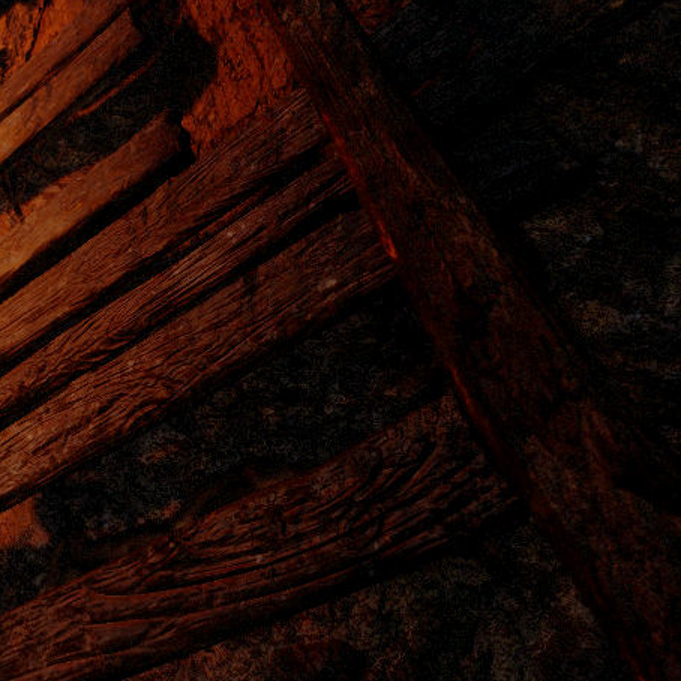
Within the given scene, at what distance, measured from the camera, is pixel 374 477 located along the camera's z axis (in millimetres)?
1000

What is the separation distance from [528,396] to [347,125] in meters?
0.60

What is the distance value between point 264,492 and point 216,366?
1.13 ft

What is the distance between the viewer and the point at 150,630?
1.10 meters

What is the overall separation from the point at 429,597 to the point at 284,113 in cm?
150

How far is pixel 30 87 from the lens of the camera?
2.04 meters

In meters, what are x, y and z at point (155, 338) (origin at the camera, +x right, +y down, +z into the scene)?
(-0.54, -0.01, 1.35)

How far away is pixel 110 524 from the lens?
175cm

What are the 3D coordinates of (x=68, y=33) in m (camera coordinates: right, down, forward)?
(-1.26, -1.42, 2.02)

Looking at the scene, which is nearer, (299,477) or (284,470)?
(299,477)

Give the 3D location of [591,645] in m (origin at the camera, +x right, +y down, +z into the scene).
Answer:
(0.67, 0.81, 1.42)

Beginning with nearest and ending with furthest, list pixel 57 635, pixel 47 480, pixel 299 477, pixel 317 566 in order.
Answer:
pixel 317 566
pixel 299 477
pixel 57 635
pixel 47 480

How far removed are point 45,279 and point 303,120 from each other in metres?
1.07

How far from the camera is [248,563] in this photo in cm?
105

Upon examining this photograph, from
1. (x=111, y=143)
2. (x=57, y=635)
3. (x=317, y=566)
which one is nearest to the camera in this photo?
(x=317, y=566)

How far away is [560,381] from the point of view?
2.28 feet

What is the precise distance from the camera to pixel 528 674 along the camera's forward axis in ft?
4.75

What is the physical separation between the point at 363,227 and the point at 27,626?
1.34m

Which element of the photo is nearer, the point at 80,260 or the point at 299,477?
the point at 299,477

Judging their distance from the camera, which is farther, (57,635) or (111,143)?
(111,143)

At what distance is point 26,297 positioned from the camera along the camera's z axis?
64.3 inches

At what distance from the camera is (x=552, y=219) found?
1.45m

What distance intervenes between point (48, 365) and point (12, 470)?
1.09 feet
